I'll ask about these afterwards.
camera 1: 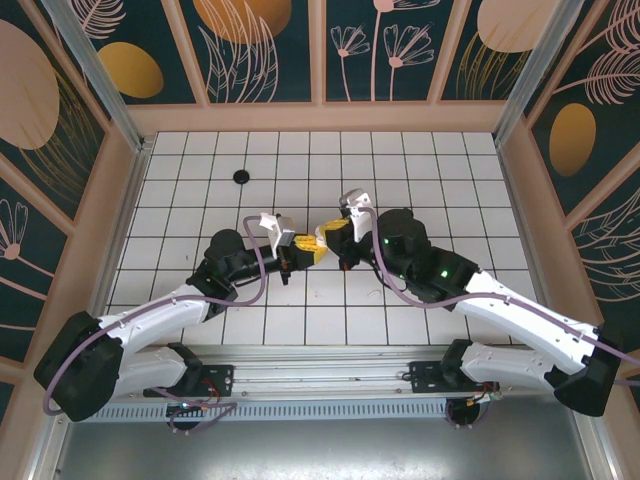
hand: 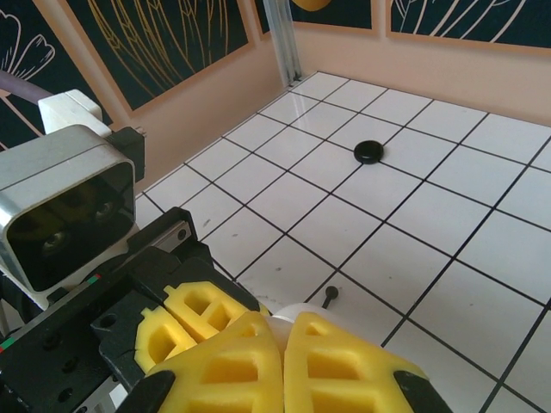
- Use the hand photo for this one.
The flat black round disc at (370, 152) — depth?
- 55.5 cm
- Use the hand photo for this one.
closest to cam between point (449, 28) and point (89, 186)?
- Point (89, 186)
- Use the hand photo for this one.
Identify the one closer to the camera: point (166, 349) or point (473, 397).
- Point (166, 349)
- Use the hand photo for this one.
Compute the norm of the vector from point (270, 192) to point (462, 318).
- 32.9 cm
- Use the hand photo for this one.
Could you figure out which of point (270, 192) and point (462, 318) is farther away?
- Point (270, 192)
